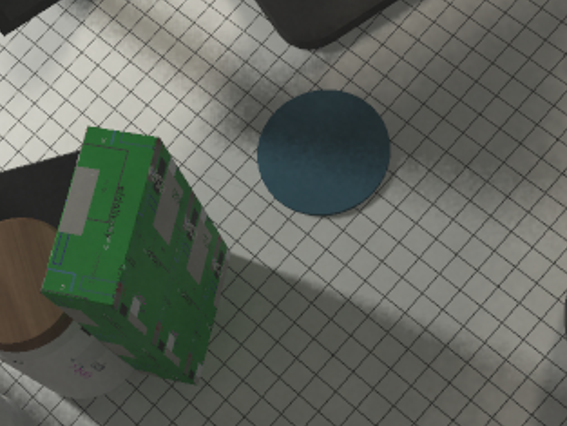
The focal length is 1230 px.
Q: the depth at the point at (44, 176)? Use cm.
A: 83.1 cm.
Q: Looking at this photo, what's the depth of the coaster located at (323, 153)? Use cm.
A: 81.1 cm.
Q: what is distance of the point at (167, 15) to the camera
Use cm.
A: 86.7 cm.
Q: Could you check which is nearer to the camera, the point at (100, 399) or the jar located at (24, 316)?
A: The jar located at (24, 316).
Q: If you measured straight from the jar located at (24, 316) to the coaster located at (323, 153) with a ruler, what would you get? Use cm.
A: 24.4 cm.
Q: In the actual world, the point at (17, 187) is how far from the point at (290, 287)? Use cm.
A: 20.1 cm.
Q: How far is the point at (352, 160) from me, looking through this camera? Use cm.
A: 80.6 cm.
